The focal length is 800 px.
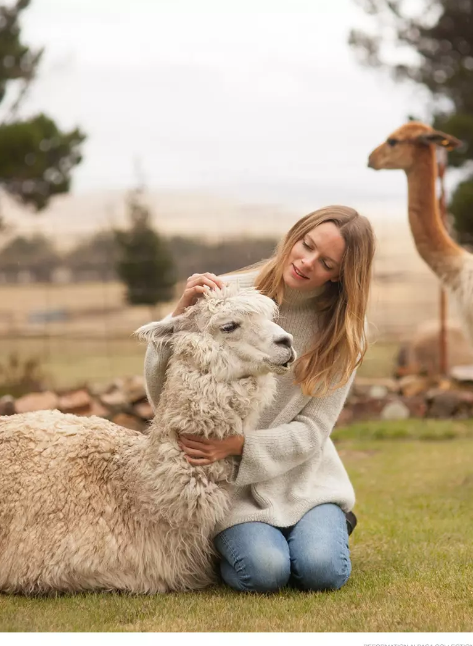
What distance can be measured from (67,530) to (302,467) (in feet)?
2.85

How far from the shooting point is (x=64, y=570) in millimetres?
2641

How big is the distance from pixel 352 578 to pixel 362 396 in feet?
15.7

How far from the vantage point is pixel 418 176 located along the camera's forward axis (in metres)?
5.23

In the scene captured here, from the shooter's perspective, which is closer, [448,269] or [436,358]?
[448,269]

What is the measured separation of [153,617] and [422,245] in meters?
3.30

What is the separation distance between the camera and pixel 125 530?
270 cm

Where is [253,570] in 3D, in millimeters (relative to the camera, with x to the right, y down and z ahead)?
(58, 832, 2688)

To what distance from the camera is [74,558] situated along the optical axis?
104 inches

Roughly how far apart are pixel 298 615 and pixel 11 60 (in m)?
6.90

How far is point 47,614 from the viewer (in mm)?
2483

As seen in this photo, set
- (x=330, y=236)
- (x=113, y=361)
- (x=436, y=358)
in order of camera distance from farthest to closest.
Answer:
(x=113, y=361)
(x=436, y=358)
(x=330, y=236)

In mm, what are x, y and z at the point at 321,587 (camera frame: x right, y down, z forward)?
(294, 910, 2756)

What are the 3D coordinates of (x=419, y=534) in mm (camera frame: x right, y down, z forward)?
(815, 944, 3566)

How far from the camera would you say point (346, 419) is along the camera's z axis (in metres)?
7.31

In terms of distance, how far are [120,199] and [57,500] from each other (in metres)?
11.2

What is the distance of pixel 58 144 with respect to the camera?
312 inches

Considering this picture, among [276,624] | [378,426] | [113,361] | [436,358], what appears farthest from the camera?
[113,361]

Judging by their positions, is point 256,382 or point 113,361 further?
point 113,361

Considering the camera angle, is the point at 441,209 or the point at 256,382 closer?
the point at 256,382

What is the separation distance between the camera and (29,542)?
8.77 feet

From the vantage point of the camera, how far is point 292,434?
9.20 feet

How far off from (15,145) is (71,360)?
4.24 metres
